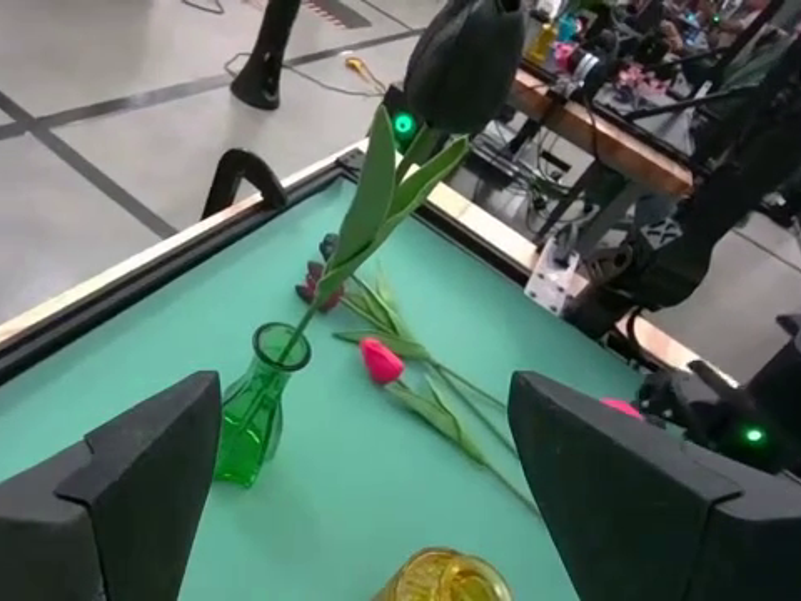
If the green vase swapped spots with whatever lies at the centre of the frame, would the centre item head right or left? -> left
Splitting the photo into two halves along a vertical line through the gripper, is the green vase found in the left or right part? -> left
